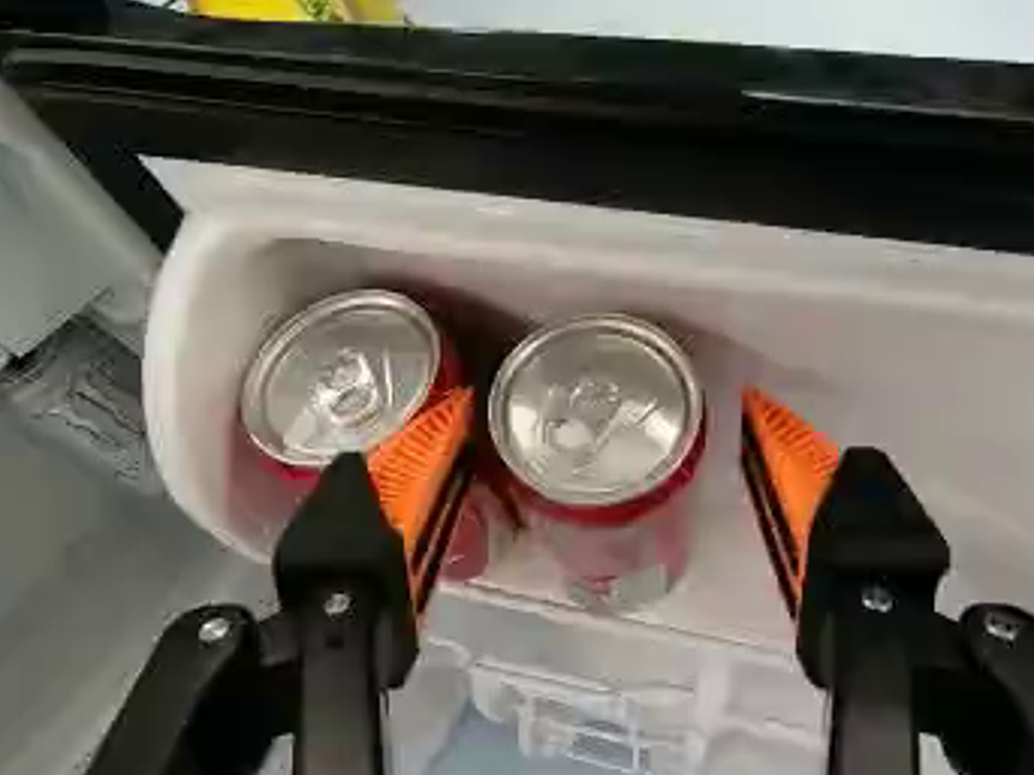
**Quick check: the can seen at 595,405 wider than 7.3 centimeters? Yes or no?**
no

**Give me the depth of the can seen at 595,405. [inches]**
7.1

